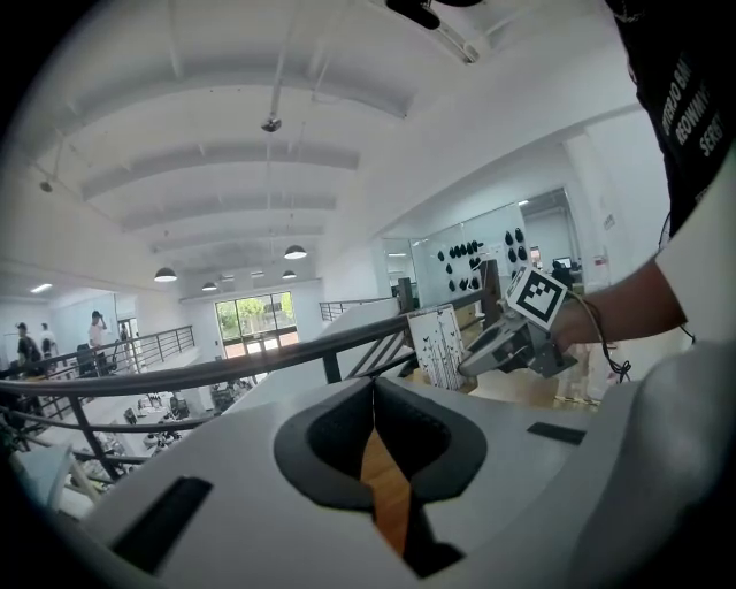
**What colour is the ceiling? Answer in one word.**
White

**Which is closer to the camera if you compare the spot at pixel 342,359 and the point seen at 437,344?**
The point seen at 437,344

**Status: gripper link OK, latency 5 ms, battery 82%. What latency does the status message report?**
5 ms

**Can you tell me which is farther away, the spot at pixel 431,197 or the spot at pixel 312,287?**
The spot at pixel 312,287

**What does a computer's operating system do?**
It manages the computer's hardware and lets other programs run on it.

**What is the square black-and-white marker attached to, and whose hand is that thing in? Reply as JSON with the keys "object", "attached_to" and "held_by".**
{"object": "square black-and-white marker", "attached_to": "grey gripper device", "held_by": "person on the right"}

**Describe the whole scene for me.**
A wide fisheye view shows a bright, white indoor space with a high curved ceiling, hanging lamps and a railing overlooking a lower floor. On the right, a person's arm reaches in holding a grey device with a square marker on it, next to a white panel with a dark pattern. A few people stand in the background on the left, and a large window at the far end shows greenery outside.

